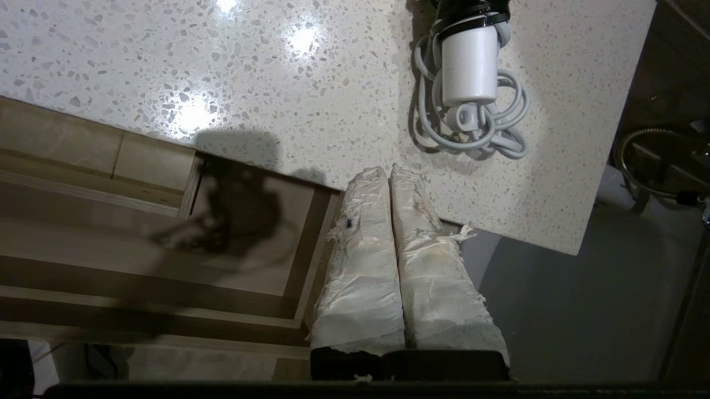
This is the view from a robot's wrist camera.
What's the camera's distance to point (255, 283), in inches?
31.2 in
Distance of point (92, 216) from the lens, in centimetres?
64.5 cm
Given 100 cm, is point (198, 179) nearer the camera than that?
yep
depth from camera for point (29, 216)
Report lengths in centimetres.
60.8 cm
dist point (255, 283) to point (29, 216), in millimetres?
416 mm
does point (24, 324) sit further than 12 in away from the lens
yep
